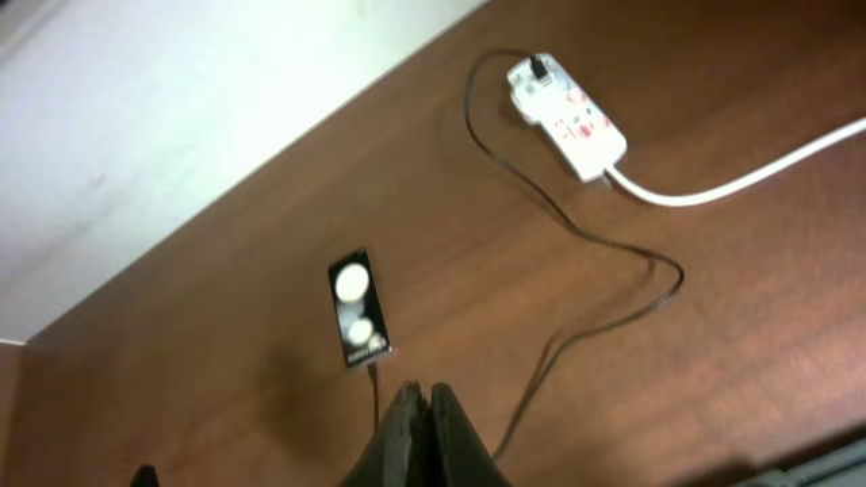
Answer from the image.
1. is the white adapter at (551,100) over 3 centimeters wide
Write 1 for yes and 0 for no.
1
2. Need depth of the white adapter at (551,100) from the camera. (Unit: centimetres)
55.6
